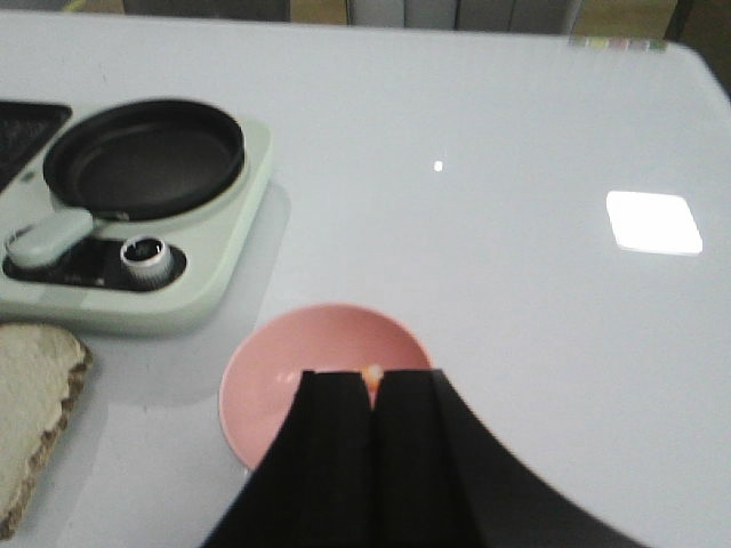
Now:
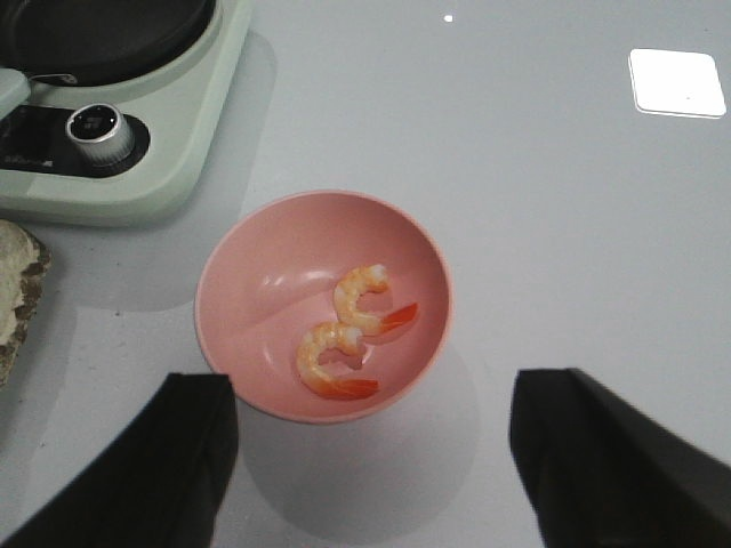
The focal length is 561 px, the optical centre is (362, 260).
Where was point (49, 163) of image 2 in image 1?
[101, 282]
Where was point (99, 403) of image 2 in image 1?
[124, 489]
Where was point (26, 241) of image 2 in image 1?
[75, 344]
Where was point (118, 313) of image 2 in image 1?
[145, 408]
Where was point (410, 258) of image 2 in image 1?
[399, 360]
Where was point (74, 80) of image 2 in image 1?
[127, 217]
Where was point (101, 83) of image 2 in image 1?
[148, 220]
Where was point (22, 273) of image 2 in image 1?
[69, 370]
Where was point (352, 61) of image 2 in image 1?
[351, 204]
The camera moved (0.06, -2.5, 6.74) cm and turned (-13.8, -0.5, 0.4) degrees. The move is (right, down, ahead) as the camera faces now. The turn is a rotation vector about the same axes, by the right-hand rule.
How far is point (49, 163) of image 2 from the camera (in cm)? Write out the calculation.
In image 1: (101, 282)
Lens distortion: small
With the camera's turn undone = (101, 282) rotated by (13.8, 0.5, -0.4) degrees = (102, 147)
Parallax in x = 102 − 49 = 53 px
Pixels from centre = 102 − 362 = -260 px
Depth = (focal length × move right − pixels from centre × move ahead) ÷ parallax = (561 × 0.06 − (-260) × 6.74) ÷ 53 = (33.66 − (-1752.4)) ÷ 53 = 1786.06 ÷ 53 = 33.7 cm
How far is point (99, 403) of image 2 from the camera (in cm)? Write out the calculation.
In image 1: (124, 489)
Lens distortion: small
With the camera's turn undone = (124, 489) rotated by (13.8, 0.5, -0.4) degrees = (146, 344)
Parallax in y = 344 − 403 = -59 px
Pixels from centre = 344 − 260 = 84 px
Depth = (focal length × move down − pixels from centre × move ahead) ÷ parallax = (561 × (-2.5) − 84 × 6.74) ÷ (-59) = (-1402.5 − 566.16) ÷ (-59) = -1968.66 ÷ (-59) = 33.4 cm
